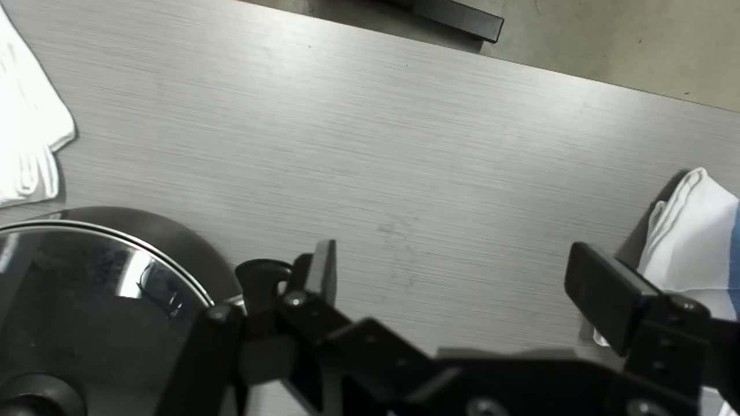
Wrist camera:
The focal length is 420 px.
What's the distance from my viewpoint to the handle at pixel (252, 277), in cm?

about 31 cm

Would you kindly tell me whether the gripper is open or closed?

The gripper is open.

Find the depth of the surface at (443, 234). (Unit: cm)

about 43 cm

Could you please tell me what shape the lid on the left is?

Round

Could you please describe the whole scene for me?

A robot gripper is held over a grey surface with a fine brushed grain. A dark pot with a glass lid sits at the lower left, and there are folded white cloths at the left and right edges, the right one with a blue section. A bit of the floor and a dark object can be seen beyond the surface's edge at the top.

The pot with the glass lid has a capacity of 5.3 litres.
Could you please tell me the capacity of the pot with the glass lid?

The pot has a capacity of 5.3 litres.

